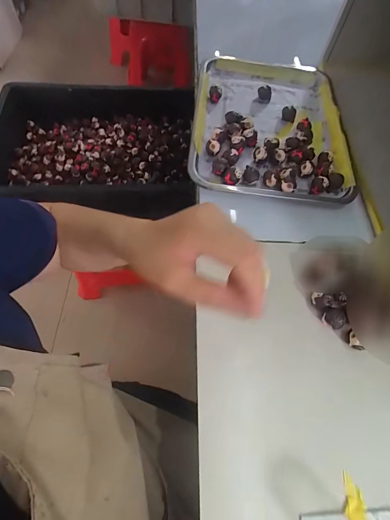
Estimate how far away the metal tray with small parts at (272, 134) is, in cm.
51.1
